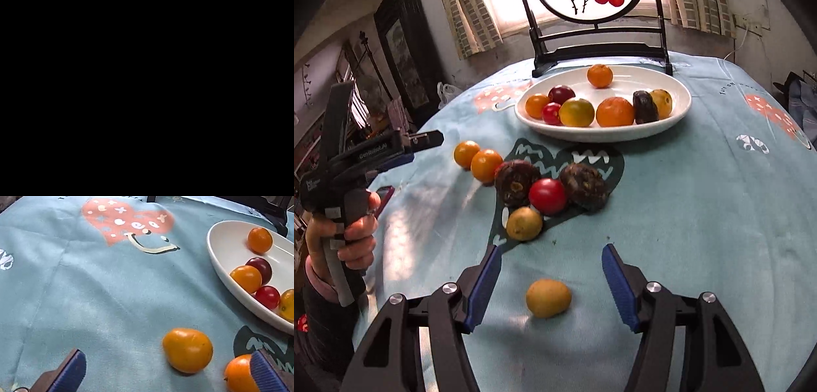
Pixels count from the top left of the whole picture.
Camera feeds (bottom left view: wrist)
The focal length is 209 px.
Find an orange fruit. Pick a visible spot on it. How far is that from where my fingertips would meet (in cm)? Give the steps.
Where the fingertips would meet: at (166, 345), depth ≈ 13.1 cm
Orange fruit: at (187, 350), depth ≈ 15.4 cm
Ahead = object depth - fingertip depth = 15.4 - 13.1 = 2.3 cm
Right of the fingertips ≈ 1.6 cm
Down from the fingertips ≈ 1.0 cm
Straight-line distance = √(ahead² + right² + down²) = √(2.3² + 1.6² + 1.0²) = 3.0 cm
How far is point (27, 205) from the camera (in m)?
0.28
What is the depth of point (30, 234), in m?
0.24
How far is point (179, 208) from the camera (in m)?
0.40
